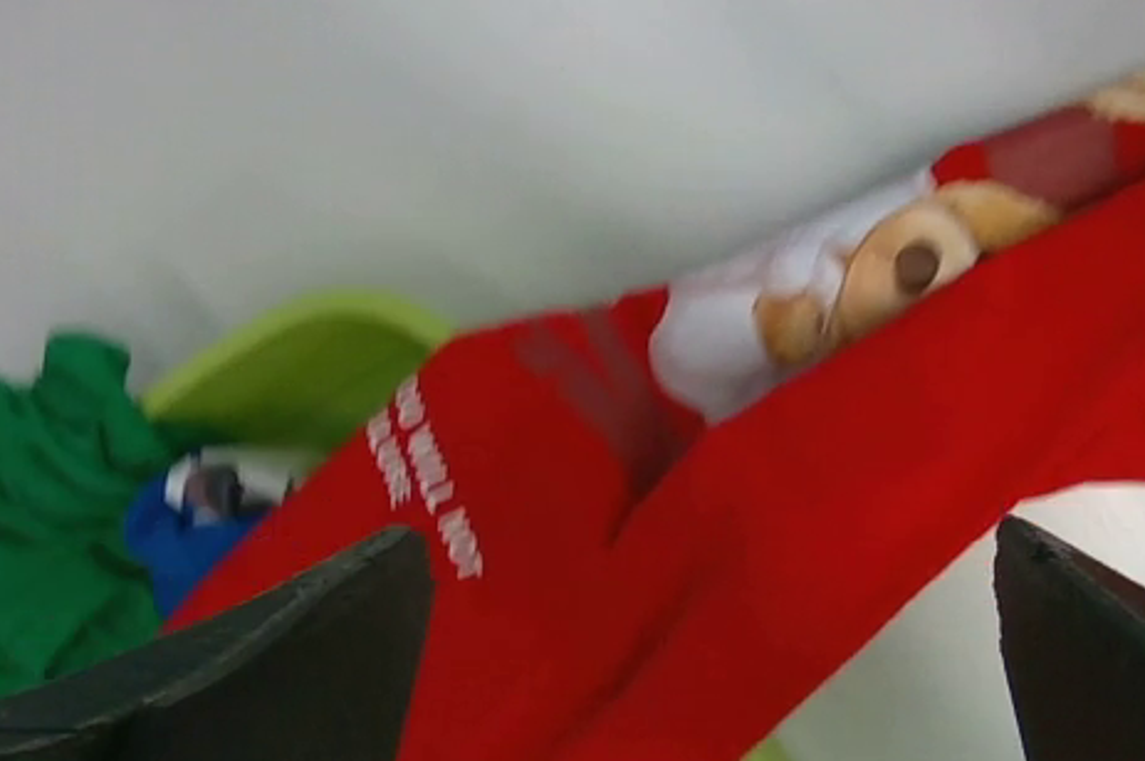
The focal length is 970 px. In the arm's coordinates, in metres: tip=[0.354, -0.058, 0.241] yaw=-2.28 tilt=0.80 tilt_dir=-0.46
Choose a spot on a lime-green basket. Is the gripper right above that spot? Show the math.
Lime-green basket: at (305, 361)
Going straight down, the gripper lands at: (841, 434)
Gap right in the picture ≈ -0.198 m
Gap up in the picture ≈ 0.021 m
Picture right, in the arm's axes = (cos(yaw), sin(yaw)) = (cos(-2.28), sin(-2.28)) = (-0.651, -0.759)
Picture up, in the arm's axes = (-sin(yaw), cos(yaw)) = (0.759, -0.651)
Move = gap right * picture right + gap up * picture up = -0.198 * (-0.651, -0.759) + 0.021 * (0.759, -0.651) = (0.145, 0.137) m
New position = tip + move = (0.354, -0.058) + (0.145, 0.137) = (0.499, 0.079) m
Distance to move = sqrt(0.145^2 + 0.137^2) = 0.199 m
Lined up (within 0.02 m)? 0.199 >= 0.02, so no
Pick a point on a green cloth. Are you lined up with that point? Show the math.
Green cloth: at (21, 495)
Going straight down, the gripper lands at: (841, 434)
Gap right in the picture ≈ -0.291 m
Gap up in the picture ≈ -0.025 m
Picture right, in the arm's axes = (cos(yaw), sin(yaw)) = (cos(-2.28), sin(-2.28)) = (-0.651, -0.759)
Picture up, in the arm's axes = (-sin(yaw), cos(yaw)) = (0.759, -0.651)
Move = gap right * picture right + gap up * picture up = -0.291 * (-0.651, -0.759) + (-0.025) * (0.759, -0.651) = (0.170, 0.237) m
New position = tip + move = (0.354, -0.058) + (0.170, 0.237) = (0.524, 0.179) m
Distance to move = sqrt(0.170^2 + 0.237^2) = 0.292 m
Lined up (within 0.02 m)? 0.292 >= 0.02, so no
